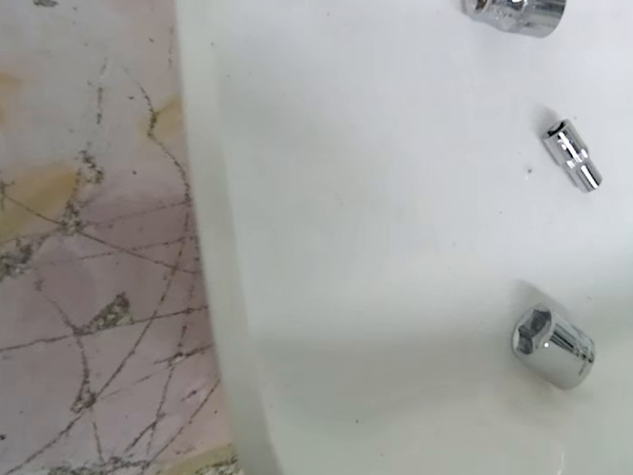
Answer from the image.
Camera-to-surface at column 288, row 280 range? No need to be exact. 7 inches
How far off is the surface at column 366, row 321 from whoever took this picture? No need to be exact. 7 inches
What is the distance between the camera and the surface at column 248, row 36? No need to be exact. 7 inches
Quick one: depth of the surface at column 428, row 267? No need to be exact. 8 inches
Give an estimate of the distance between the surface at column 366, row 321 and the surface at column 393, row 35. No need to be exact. 3 inches
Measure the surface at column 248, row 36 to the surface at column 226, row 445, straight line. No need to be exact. 4 inches
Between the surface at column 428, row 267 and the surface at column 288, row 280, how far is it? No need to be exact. 2 inches
